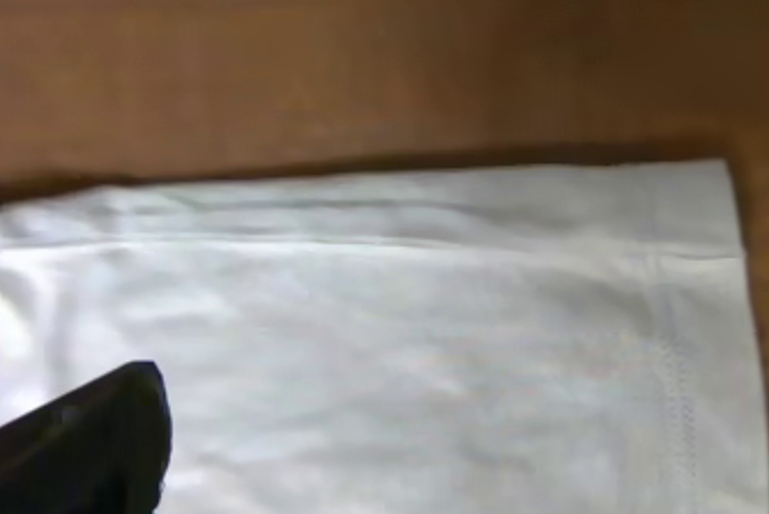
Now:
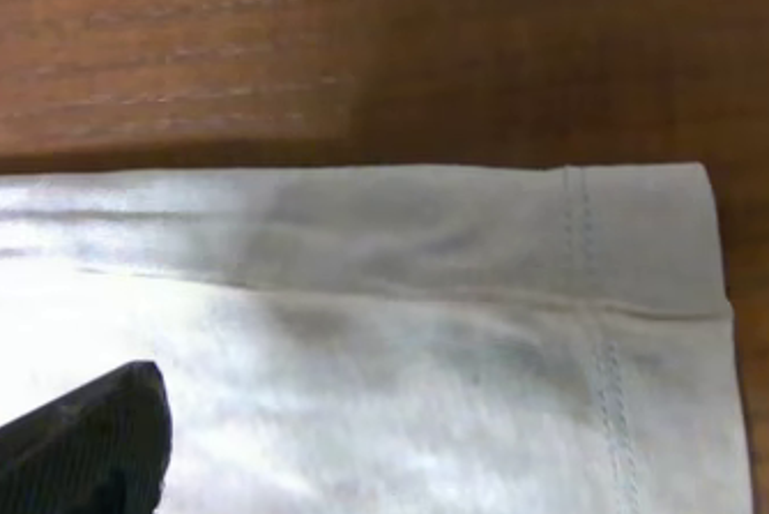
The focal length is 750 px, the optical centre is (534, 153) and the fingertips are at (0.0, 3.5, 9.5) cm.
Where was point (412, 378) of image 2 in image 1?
[531, 310]
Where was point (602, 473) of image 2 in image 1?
[661, 373]
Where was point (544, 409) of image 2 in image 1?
[621, 329]
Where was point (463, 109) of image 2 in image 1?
[558, 127]
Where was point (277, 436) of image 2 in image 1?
[438, 354]
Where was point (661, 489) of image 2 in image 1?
[703, 383]
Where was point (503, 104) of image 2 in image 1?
[584, 121]
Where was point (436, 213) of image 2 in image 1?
[542, 196]
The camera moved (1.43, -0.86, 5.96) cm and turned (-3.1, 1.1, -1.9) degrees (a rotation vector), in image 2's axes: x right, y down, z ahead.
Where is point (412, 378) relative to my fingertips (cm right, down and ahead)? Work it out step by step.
Same point in image 1: (531, 310)
Lens distortion: small
Without the rotation = (531, 310) rotated by (3.1, -1.1, 1.9) degrees = (512, 268)
Shift in y = 268 - 378 = -110 px
Pixels from centre = 268 - 153 = 115 px
Depth = (focal length * move down - pixels from centre * move ahead) / shift = (750 * (-0.86) - 115 * 5.96) / (-110) = (-645 - 685.4) / (-110) = -1330.4 / (-110) = 12.1 cm
Right of the camera = (x - centre x) * depth / focal length = (412 - 534) * 12.1 / 750 = -2.0 cm
Down from the camera = (y - centre y) * depth / focal length = (378 - 153) * 12.1 / 750 = 3.6 cm
Offset = (right, down, depth) - fingertips = (-2.0, 3.6, 12.1) - (0.0, 3.5, 9.5) = (-2.0, 0.1, 2.6) cm
Would the fingertips close on that exact spot? no
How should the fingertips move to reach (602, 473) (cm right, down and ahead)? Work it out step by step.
Same point in image 1: (661, 373)
Lens distortion: small
Without the rotation = (661, 373) rotated by (3.1, -1.1, 1.9) degrees = (638, 333)
Shift in y = 333 - 473 = -140 px
Pixels from centre = 333 - 153 = 180 px
Depth = (focal length * move down - pixels from centre * move ahead) / shift = (750 * (-0.86) - 180 * 5.96) / (-140) = (-645 - 1072.8) / (-140) = -1717.8 / (-140) = 12.3 cm
Right of the camera = (x - centre x) * depth / focal length = (602 - 534) * 12.3 / 750 = 1.1 cm
Down from the camera = (y - centre y) * depth / focal length = (473 - 153) * 12.3 / 750 = 5.2 cm
Offset = (right, down, depth) - fingertips = (1.1, 5.2, 12.3) - (0.0, 3.5, 9.5) = (1.1, 1.7, 2.8) cm
Would the fingertips close on that exact spot? no
